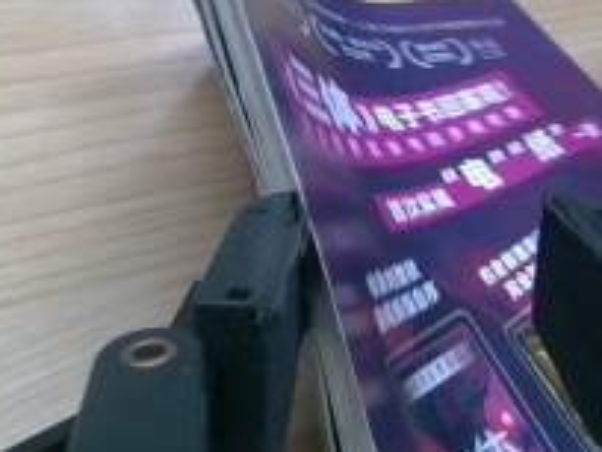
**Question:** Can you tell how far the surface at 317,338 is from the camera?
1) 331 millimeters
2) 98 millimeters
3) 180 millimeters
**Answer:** 2)

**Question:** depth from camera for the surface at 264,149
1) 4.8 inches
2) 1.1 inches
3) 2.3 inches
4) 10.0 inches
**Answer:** 1)

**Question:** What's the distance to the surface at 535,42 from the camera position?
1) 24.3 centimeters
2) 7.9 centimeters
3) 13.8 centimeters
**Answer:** 1)

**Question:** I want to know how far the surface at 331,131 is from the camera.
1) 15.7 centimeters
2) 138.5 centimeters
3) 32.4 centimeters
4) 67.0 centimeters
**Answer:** 1)

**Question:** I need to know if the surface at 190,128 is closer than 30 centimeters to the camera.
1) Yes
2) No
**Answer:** 1)

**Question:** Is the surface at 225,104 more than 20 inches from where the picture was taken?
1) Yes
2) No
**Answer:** 2)

